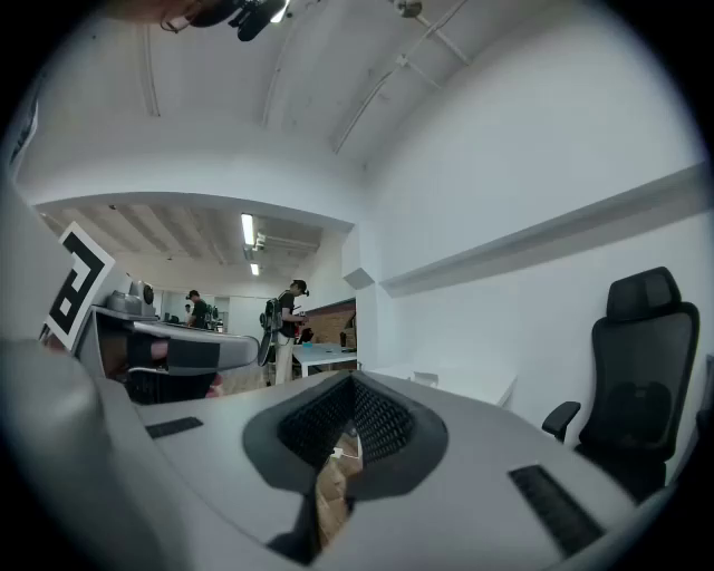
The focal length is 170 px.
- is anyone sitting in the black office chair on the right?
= No, the chair is empty.
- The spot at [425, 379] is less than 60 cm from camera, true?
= no
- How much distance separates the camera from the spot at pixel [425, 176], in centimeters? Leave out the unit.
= 116
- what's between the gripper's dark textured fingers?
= A brown, crinkled-looking item shows in the gap between the fingers, though it's not clear whether they're actually gripping it.
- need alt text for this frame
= Fisheye view over a grey gripper with dark textured fingers in a white-walled room, with an empty black office chair on the right and people standing in the background.
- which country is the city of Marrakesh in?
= Morocco
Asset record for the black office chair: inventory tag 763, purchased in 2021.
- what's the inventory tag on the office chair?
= The office chair's inventory tag is 763.
